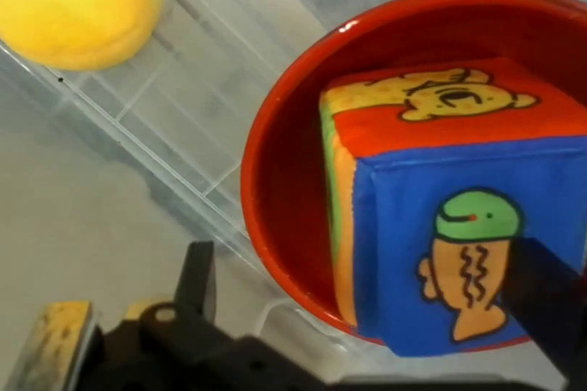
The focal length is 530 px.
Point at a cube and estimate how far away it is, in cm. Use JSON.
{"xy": [462, 143], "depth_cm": 14.0}
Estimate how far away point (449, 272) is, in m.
0.156
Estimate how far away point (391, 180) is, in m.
0.144
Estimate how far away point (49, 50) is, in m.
0.197
